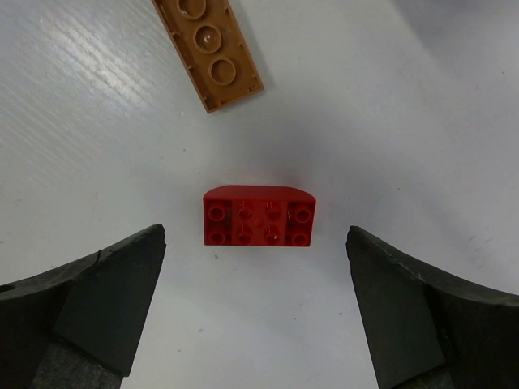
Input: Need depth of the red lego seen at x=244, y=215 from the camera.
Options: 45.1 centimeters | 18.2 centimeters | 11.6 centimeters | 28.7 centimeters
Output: 18.2 centimeters
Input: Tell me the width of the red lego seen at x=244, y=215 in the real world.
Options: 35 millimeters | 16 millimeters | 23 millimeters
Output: 35 millimeters
